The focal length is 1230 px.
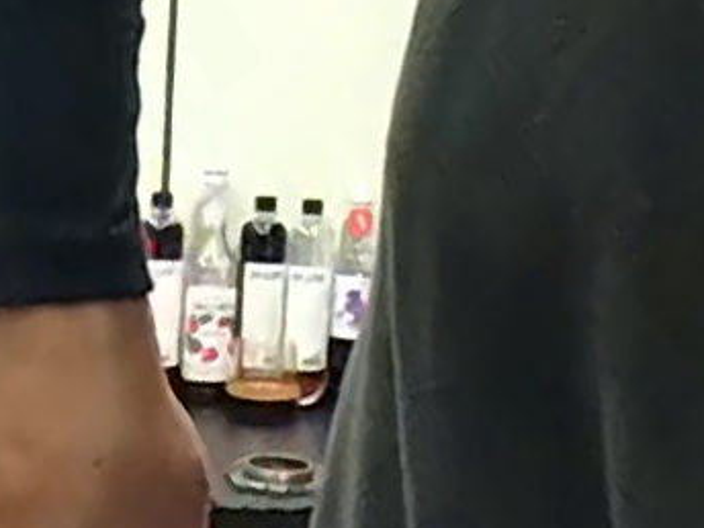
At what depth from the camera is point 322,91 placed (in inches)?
70.02

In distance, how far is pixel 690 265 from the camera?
187mm

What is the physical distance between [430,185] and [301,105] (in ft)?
5.131

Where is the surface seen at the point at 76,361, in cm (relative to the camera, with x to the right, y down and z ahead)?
(-7.1, 2.5, 31.4)

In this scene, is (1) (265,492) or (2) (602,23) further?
(1) (265,492)

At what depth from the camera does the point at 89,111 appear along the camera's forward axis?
0.325m

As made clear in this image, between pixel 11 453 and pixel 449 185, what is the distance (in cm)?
15.7

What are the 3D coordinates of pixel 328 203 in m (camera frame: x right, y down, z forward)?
(-0.035, -0.087, 1.789)

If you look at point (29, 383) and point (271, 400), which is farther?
point (271, 400)

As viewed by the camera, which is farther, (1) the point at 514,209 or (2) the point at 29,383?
(2) the point at 29,383

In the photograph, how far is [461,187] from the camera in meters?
0.221

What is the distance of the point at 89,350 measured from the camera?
0.314 meters

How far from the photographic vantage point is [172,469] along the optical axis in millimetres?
336

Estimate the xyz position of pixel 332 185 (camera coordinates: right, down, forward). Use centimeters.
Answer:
(-2.9, -11.5, 180.1)

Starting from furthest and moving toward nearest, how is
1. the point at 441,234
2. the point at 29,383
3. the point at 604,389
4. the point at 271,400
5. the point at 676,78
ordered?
the point at 271,400 → the point at 29,383 → the point at 441,234 → the point at 604,389 → the point at 676,78

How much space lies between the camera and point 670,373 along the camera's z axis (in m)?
0.195

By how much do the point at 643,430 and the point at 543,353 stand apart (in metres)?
0.022

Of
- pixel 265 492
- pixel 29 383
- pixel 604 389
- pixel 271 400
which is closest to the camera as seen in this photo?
pixel 604 389

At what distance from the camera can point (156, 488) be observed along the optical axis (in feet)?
1.093

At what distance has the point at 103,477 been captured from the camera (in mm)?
322

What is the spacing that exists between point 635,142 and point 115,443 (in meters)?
0.181

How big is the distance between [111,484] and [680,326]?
0.596ft

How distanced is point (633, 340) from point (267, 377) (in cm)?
152.1
